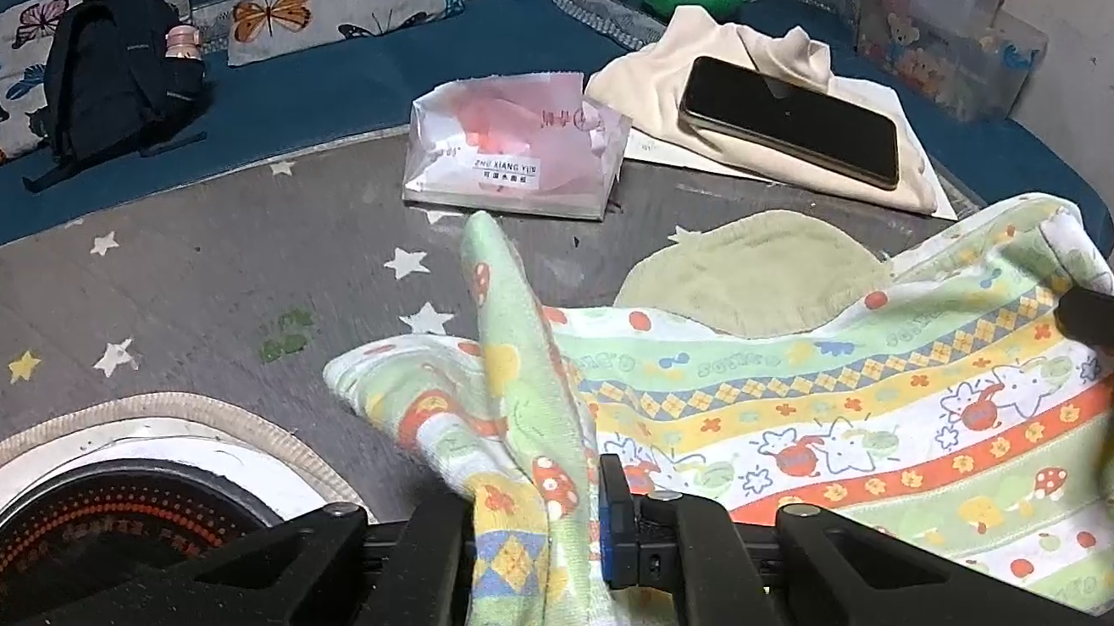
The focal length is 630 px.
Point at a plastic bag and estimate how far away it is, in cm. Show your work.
Location: (502, 141)
Edge pixels: (410, 129), (623, 150)
Size in the image = sqrt((623 - 410)^2 + (150 - 129)^2) = 214 px
Physical size ≈ 12.4 cm
Distance from the camera = focal length * physical size / size in the image = 630 * 12.4 / 214 = 36.5 cm
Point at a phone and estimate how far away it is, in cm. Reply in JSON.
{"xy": [812, 126], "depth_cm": 40.5}
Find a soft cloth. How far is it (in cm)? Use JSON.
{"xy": [643, 85], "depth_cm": 43.3}
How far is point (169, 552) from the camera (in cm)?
20.8
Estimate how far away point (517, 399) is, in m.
0.14
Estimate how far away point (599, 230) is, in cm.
35.3
